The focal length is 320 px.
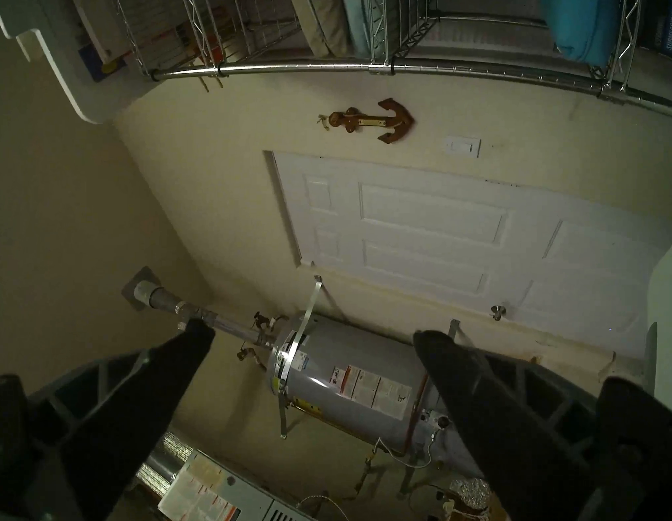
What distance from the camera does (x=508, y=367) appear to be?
0.083 metres

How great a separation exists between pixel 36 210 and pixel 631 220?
9.085ft

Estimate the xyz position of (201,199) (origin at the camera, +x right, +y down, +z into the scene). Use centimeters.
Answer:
(-84.4, -38.8, 196.2)

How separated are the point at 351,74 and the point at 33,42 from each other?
915 mm

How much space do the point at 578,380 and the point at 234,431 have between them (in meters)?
2.199

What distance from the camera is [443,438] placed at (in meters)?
1.588

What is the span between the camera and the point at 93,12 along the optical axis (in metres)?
0.560

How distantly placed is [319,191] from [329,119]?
42.5 cm

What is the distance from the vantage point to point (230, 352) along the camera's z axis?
2651 mm

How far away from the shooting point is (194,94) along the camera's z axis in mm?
1371

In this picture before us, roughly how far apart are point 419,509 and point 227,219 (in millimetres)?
2102

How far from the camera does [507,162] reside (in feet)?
3.448

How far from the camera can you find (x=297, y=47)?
1014 millimetres

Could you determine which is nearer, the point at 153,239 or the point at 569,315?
the point at 569,315

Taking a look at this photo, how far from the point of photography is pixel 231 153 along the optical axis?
1.556 meters

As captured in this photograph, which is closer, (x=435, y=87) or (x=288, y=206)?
(x=435, y=87)

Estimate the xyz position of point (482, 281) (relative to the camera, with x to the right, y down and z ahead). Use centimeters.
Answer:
(70.5, 10.3, 154.4)

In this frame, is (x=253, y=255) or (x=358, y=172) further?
(x=253, y=255)

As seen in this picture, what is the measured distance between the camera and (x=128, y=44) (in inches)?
26.29

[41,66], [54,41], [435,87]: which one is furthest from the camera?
[41,66]

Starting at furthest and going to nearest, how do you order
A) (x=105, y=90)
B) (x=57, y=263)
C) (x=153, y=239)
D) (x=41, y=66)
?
(x=153, y=239) → (x=57, y=263) → (x=41, y=66) → (x=105, y=90)

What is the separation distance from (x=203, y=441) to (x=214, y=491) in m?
0.923

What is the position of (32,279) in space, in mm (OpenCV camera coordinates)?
(-1754, 118, 1544)
